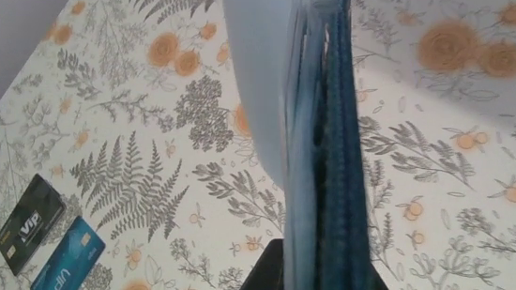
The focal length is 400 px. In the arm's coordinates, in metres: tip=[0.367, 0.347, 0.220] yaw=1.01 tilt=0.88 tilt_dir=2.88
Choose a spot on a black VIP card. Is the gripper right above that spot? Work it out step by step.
Black VIP card: at (38, 207)
Going straight down, the gripper lands at: (425, 273)
Gap right in the image ≈ -0.392 m
Gap up in the image ≈ 0.066 m
Image right, in the arm's axes = (cos(yaw), sin(yaw)) = (cos(1.01), sin(1.01)) = (0.532, 0.847)
Image up, in the arm's axes = (-sin(yaw), cos(yaw)) = (-0.847, 0.532)
Move = gap right · image right + gap up · image up = -0.392 · (0.532, 0.847) + 0.066 · (-0.847, 0.532) = (-0.264, -0.297) m
Goal = tip + move = (0.367, 0.347) + (-0.264, -0.297) = (0.103, 0.050) m
Length of the move = √((-0.264)² + (-0.297)²) = 0.397 m
Lined up (within 0.02 m)? 0.397 ≥ 0.02, so no
